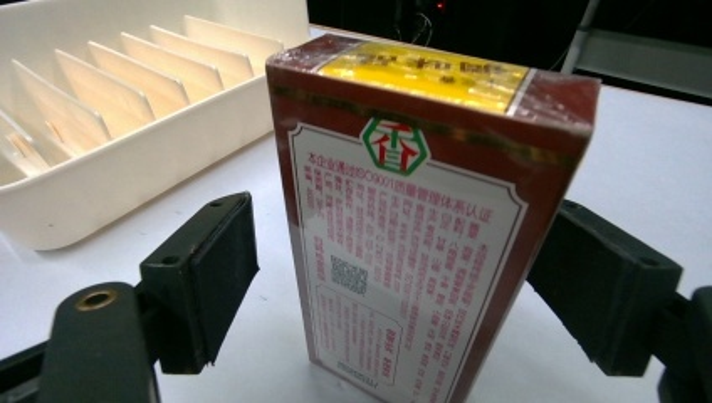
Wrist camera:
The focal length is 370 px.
Checking: how far is pixel (61, 135) from pixel (269, 190), in metres?
about 0.166 metres

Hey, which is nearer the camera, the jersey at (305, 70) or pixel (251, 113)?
jersey not found

How far does pixel (649, 172) lie from the point of view of this shot, in metres?
about 0.240 metres

Point to a red box, then give the depth in metres.
(420, 219), 0.081 metres

